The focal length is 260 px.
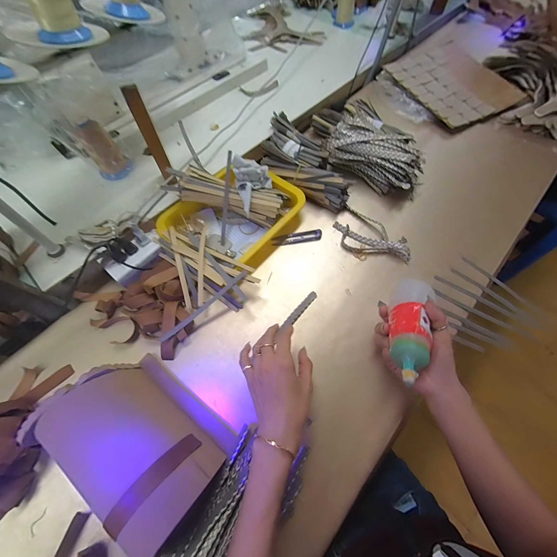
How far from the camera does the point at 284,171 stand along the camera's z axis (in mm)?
539

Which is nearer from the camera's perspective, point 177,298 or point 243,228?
point 177,298

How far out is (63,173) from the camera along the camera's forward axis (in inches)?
21.64

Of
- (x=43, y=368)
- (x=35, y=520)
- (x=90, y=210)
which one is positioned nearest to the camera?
(x=35, y=520)

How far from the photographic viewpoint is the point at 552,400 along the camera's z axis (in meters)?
1.074

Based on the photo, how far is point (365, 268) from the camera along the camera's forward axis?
481 millimetres

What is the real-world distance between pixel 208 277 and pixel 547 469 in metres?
1.594

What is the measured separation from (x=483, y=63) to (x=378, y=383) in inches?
37.62

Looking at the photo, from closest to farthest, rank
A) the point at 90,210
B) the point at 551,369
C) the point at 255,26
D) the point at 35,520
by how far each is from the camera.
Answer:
the point at 35,520, the point at 90,210, the point at 255,26, the point at 551,369

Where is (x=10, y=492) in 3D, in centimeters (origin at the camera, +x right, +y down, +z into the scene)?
(-33.8, 27.0, 32.3)

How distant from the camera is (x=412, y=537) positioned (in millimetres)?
333

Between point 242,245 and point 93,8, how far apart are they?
1.452 feet

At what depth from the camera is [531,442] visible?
108.6 cm

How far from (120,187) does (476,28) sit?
126.2 cm

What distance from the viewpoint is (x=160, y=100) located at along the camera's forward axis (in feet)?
2.131

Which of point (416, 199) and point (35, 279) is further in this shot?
point (416, 199)

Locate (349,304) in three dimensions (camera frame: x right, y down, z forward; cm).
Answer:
(12.4, 4.6, 44.9)

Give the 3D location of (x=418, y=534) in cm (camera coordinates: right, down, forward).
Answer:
(18.3, 33.5, 33.5)

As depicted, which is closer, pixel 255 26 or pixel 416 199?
pixel 416 199

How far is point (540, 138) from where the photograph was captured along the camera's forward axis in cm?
63.0

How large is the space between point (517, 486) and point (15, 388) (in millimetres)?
684

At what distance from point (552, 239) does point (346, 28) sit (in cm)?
119.5

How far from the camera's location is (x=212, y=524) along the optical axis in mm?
299
